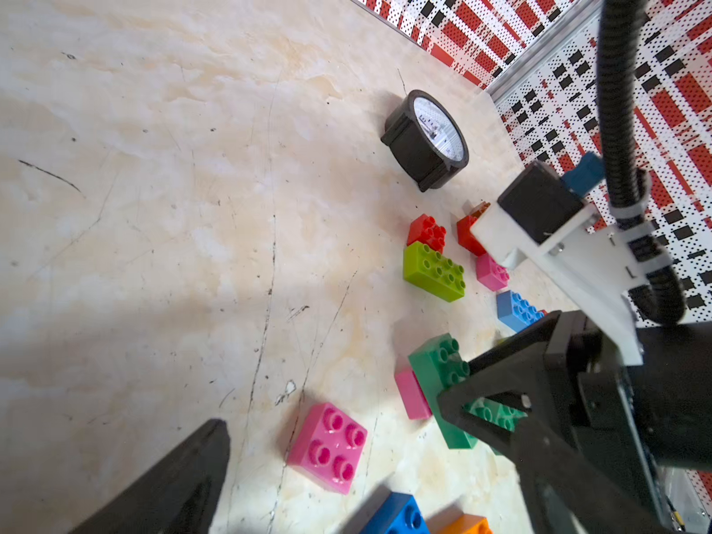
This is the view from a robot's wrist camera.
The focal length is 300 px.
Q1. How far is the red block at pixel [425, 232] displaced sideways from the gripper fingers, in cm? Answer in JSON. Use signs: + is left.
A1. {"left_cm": -5.5}

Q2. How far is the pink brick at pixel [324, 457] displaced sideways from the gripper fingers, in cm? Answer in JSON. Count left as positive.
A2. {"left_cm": 2.3}

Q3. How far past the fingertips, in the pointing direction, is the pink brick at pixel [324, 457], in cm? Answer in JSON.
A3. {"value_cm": 3.4}

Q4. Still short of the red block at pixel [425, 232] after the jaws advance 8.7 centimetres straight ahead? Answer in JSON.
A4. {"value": true}

